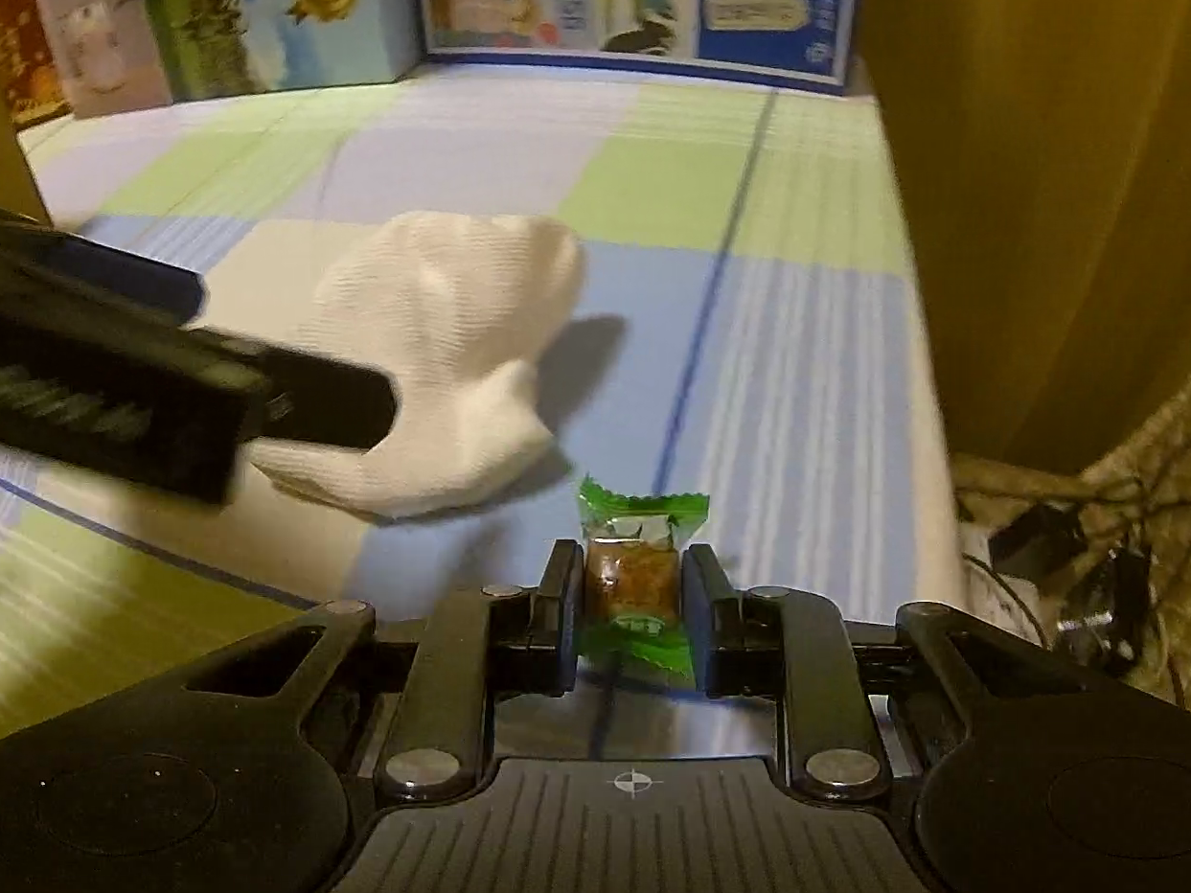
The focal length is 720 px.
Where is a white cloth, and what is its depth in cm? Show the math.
Pixel: (449, 303)
Edges: (388, 516), (443, 214)
Size in pixels = √((443 - 388)² + (516 - 214)²) = 307 px
True size ≈ 8.5 cm
Distance from the camera = focal length × true size / size in pixels = 720 × 8.5 / 307 = 19.9 cm
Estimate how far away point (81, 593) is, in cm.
16.8
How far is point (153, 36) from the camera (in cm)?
39.9
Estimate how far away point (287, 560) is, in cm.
18.2
